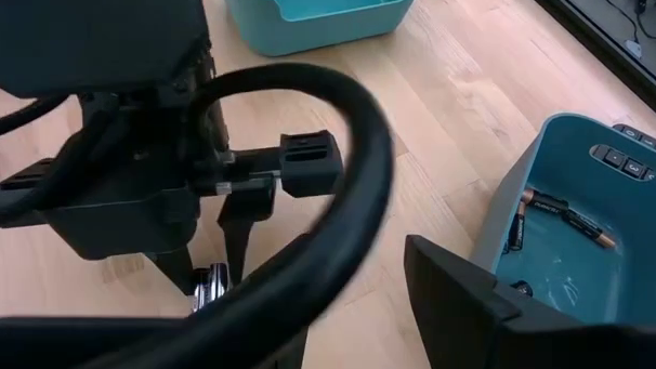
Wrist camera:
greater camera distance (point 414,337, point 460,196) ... Point 460,196
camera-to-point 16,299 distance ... 22.9 cm
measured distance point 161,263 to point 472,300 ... 20.1 cm
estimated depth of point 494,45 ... 41.4 cm
